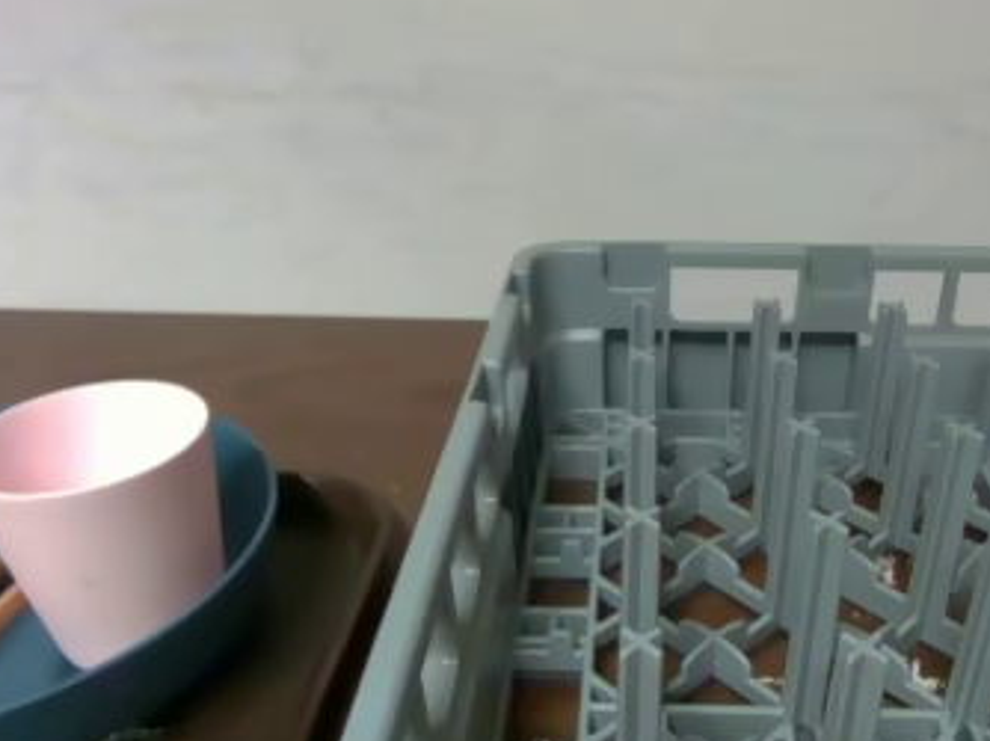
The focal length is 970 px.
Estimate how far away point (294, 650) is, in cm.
34.4
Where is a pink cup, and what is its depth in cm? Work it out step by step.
Position in the image: (75, 523)
Edges: (6, 565), (212, 442)
Apparent span = sqrt((212 - 6)^2 + (565 - 442)^2) = 240 px
True span: about 7.1 cm
Distance from the camera = focal length * true span / apparent span = 970 * 7.1 / 240 = 28.7 cm
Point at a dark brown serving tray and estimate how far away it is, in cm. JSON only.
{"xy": [253, 727], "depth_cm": 31.4}
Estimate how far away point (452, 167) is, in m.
0.566
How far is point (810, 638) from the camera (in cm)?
29.7
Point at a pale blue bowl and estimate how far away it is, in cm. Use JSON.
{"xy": [28, 709], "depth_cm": 26.2}
